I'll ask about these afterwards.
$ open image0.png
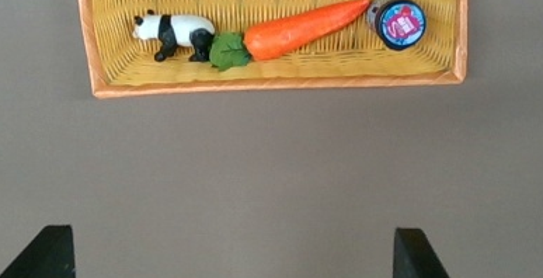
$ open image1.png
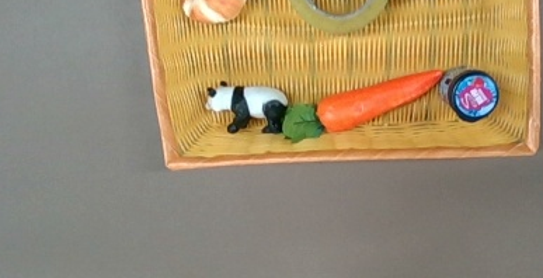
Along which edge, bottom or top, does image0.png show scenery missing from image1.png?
Bottom

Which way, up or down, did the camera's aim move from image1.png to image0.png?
Down

